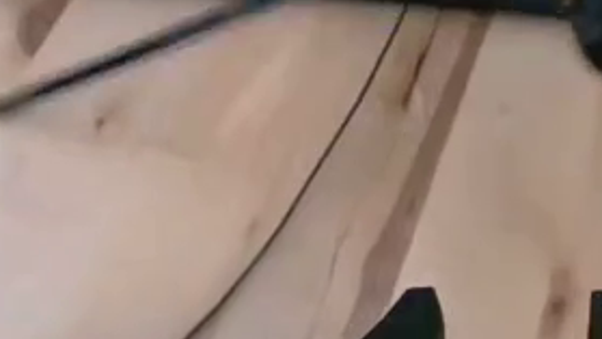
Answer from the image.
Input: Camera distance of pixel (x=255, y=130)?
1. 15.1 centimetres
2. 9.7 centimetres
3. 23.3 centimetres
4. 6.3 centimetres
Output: 3. 23.3 centimetres
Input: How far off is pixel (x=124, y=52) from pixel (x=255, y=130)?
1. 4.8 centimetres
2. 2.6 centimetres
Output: 1. 4.8 centimetres
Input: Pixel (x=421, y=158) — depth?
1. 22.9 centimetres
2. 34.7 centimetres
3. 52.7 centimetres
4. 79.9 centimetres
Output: 1. 22.9 centimetres
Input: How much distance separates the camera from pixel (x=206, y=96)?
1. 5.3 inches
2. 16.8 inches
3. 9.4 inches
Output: 3. 9.4 inches
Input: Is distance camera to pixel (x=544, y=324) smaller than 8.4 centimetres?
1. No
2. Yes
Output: 1. No
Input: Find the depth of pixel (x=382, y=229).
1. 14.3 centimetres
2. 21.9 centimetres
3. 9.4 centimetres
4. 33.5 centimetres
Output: 2. 21.9 centimetres
